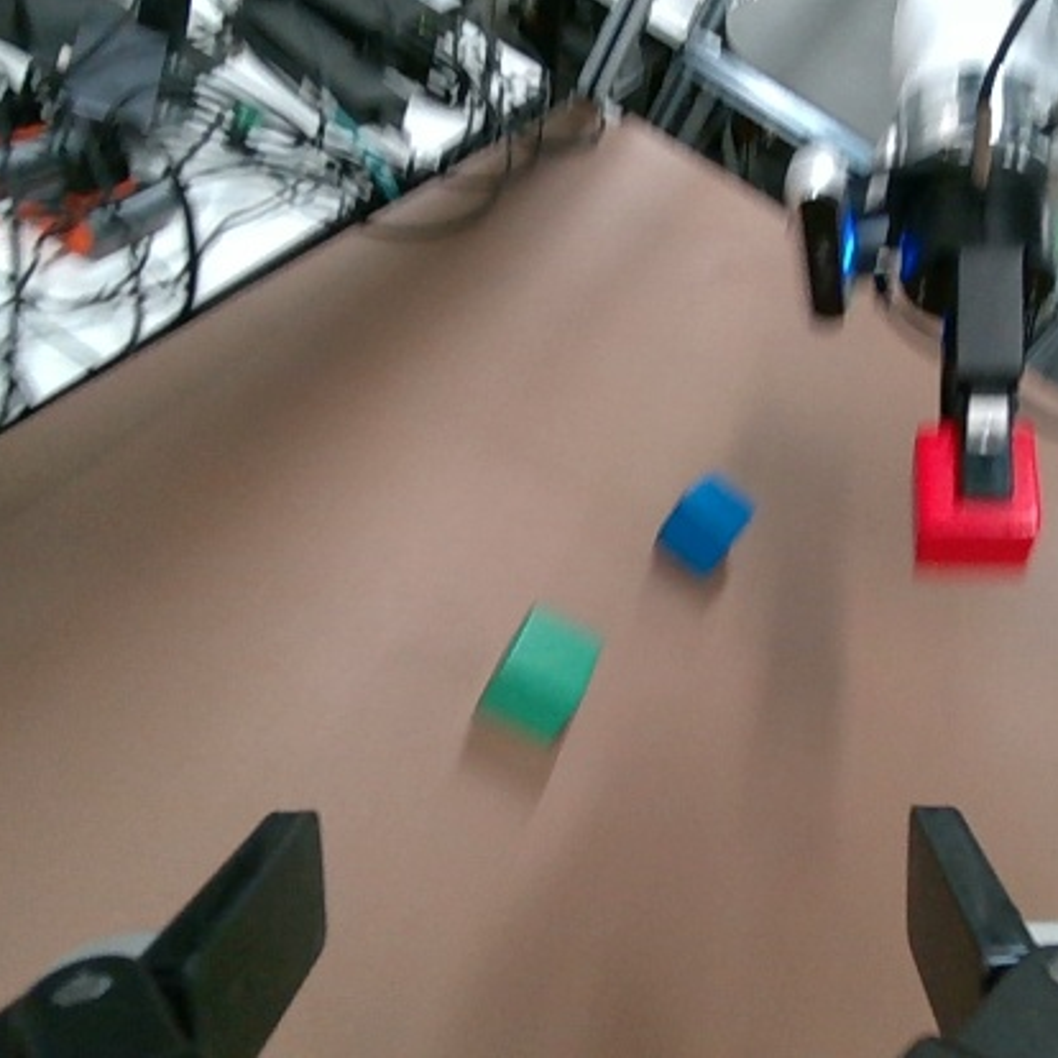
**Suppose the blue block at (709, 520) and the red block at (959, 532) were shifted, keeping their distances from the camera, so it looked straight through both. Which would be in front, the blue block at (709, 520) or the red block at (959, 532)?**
the red block

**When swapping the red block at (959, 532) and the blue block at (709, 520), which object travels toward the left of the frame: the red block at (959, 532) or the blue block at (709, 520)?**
the red block

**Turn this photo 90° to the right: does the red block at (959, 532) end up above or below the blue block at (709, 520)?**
below

